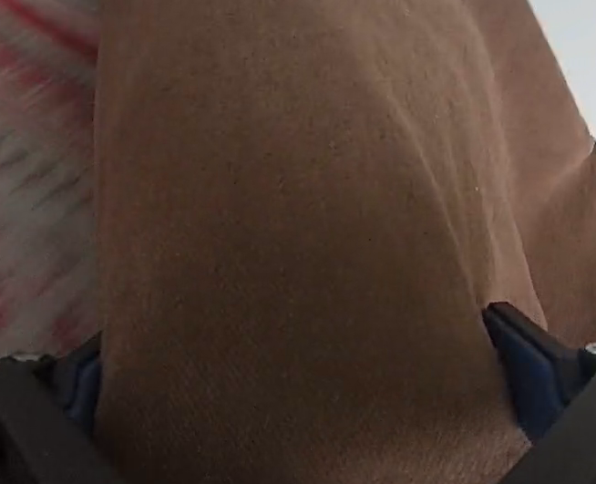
### What's the distance from my viewpoint to pixel (589, 444)? I need it in cm. A rough figure will do.
Depth: 8 cm.

### What's the distance from my viewpoint to pixel (302, 117)? I need it in cm. A rough figure will do.
Depth: 13 cm.

### What's the distance from my viewpoint to pixel (224, 219)? I need it in cm. A rough figure will do.
Depth: 12 cm.

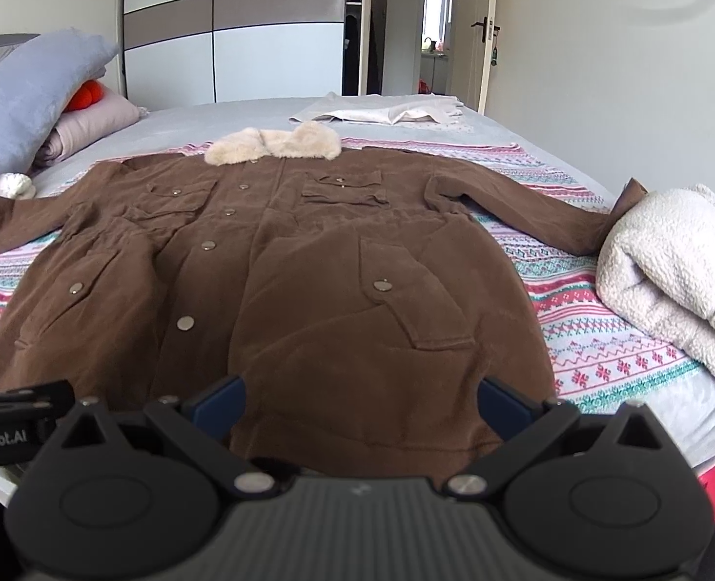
### What's the distance from my viewpoint to pixel (412, 44)? I need it in cm. A rough figure will do.
Depth: 350 cm.

### What's the distance from my viewpoint to pixel (445, 388)? I need it in cm. A rough figure will do.
Depth: 22 cm.

### What's the distance from my viewpoint to pixel (662, 206)? I need it in cm. A rough figure will do.
Depth: 31 cm.

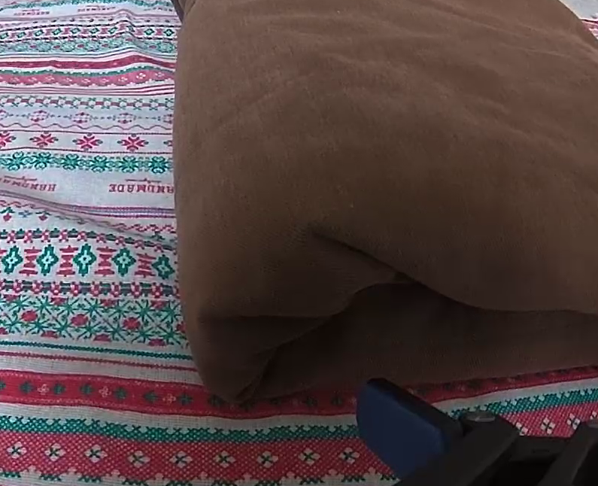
### What's the distance from my viewpoint to pixel (103, 280)? I need it in cm. A rough figure will do.
Depth: 24 cm.

### What's the distance from my viewpoint to pixel (6, 406)? I need it in cm. A rough figure will do.
Depth: 19 cm.

### What's the distance from my viewpoint to pixel (551, 369)? I need it in cm. A rough figure will do.
Depth: 23 cm.

